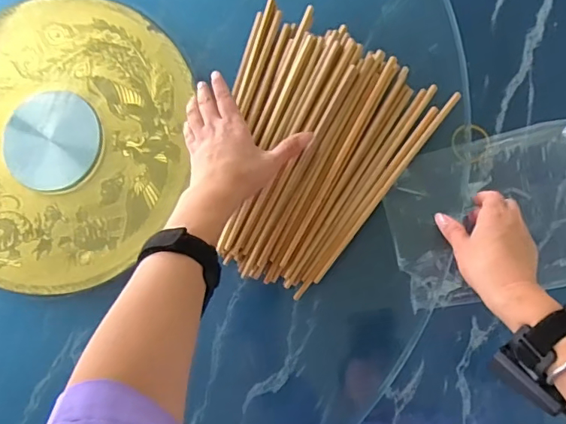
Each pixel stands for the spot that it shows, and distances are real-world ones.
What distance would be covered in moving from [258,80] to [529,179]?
32.0 cm

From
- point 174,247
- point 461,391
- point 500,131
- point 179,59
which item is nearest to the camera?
point 174,247

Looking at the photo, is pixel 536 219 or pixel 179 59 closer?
pixel 536 219

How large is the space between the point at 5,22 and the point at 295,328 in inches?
21.38

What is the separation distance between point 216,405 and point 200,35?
0.448 metres

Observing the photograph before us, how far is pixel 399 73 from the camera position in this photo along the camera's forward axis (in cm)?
56.2

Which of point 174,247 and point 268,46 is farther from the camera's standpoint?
point 268,46

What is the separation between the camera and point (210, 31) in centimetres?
64.1

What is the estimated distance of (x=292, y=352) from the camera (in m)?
0.550

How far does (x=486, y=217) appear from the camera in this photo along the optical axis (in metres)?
0.457

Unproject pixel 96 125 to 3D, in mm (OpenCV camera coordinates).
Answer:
(-224, -100, 629)

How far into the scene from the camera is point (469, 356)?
0.524 metres

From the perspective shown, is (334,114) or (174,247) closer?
(174,247)

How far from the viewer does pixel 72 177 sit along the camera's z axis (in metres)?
0.614

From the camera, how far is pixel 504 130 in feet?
1.883

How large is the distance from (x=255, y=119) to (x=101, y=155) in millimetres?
197

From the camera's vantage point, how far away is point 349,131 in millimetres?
548

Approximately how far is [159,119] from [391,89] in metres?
0.273

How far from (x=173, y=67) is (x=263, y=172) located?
224 mm

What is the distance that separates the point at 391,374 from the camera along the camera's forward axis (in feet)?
1.709

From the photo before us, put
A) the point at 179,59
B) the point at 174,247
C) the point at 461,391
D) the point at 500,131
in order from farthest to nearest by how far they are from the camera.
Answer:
the point at 179,59 → the point at 500,131 → the point at 461,391 → the point at 174,247

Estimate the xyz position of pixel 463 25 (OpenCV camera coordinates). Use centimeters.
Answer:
(21.2, -21.3, 60.8)

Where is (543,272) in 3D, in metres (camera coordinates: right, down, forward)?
(0.285, 0.067, 0.528)
